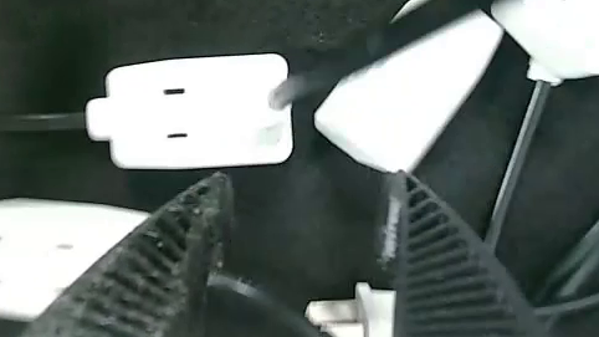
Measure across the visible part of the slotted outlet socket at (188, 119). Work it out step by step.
Real size ≈ 3.0 cm
Endpoints: (185, 59), (191, 168)
Size in pixels = √((191 - 185)² + (168 - 59)²) = 109 px
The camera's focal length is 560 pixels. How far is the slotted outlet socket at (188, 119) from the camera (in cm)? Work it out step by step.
Distance from the camera = focal length × real size / size in pixels = 560 × 3.0 / 109 = 15.4 cm
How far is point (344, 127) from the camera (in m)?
0.145
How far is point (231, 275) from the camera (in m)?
0.171
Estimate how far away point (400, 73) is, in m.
0.145
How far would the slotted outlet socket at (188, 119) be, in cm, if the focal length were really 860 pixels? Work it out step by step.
Distance from the camera = focal length × real size / size in pixels = 860 × 3.0 / 109 = 23.7 cm
